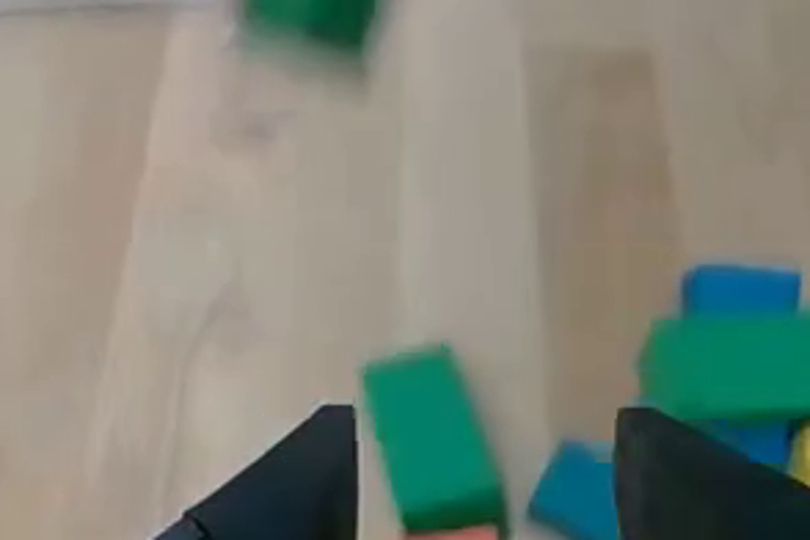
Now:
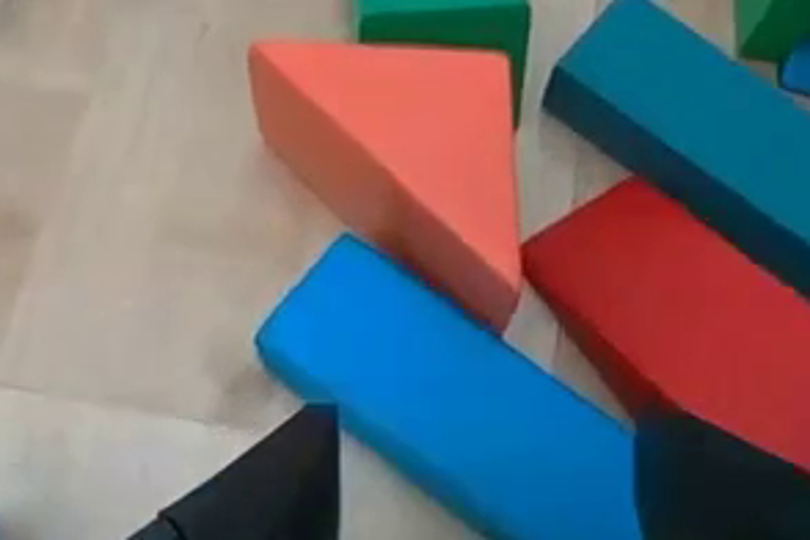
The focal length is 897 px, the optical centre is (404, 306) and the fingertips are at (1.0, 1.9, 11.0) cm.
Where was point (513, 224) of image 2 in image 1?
out of view
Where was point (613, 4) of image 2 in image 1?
[557, 453]
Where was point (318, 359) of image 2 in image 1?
out of view
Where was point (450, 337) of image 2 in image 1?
out of view
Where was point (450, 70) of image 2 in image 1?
out of view
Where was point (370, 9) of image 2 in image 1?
[405, 505]
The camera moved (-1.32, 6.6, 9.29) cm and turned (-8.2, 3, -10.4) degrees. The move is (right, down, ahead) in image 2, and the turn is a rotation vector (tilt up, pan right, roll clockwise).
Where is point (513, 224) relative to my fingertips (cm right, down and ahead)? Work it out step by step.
Match in image 1: out of view, so can't triangulate
Estimated depth ≈ 13.2 cm
Right of the camera = (x - centre x) × depth / focal length = (513 - 404) × 13.2 / 897 = 1.6 cm
Down from the camera = (y - centre y) × depth / focal length = (224 - 306) × 13.2 / 897 = -1.2 cm
From the fingertips = (right, down, depth) - fingertips = (1.6, -1.2, 13.2) - (1.0, 1.9, 11.0) = (0.6, -3.1, 2.2) cm
If I closed now, would that point be between the fingertips? no
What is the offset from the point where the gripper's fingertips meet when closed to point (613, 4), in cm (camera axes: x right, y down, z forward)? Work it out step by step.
Match in image 1: (557, 453)
Lens distortion: small
With the camera's turn undone = (557, 453) rotated by (8.2, -3, 10.4) degrees = (490, 344)
Shift in y = 344 - 4 = 340 px
Pixels from centre = 344 - 306 = 38 px
Depth = (focal length × move down - pixels from centre × move ahead) / shift = (897 × 6.6 - 38 × 9.29) / 340 = (5920.2 - 353.02) / 340 = 5567.18 / 340 = 16.4 cm
Right of the camera = (x - centre x) × depth / focal length = (613 - 404) × 16.4 / 897 = 3.8 cm
Down from the camera = (y - centre y) × depth / focal length = (4 - 306) × 16.4 / 897 = -5.5 cm
From the fingertips = (right, down, depth) - fingertips = (3.8, -5.5, 16.4) - (1.0, 1.9, 11.0) = (2.8, -7.4, 5.4) cm
If I closed now, would that point be between the fingertips? no
